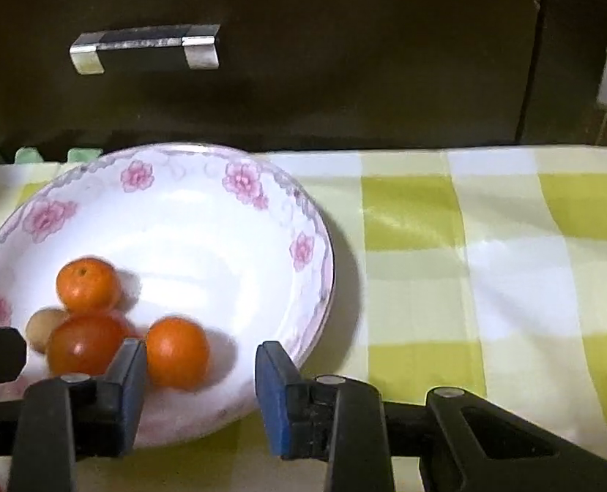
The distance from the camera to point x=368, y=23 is 284mm.
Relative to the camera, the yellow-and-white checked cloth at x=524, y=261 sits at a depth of 279mm.
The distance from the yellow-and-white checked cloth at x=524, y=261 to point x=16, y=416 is 260mm.
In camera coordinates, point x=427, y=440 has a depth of 90mm.
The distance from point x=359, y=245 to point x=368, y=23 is 123mm.
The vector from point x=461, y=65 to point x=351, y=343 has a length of 169mm.
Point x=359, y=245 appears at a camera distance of 299mm.
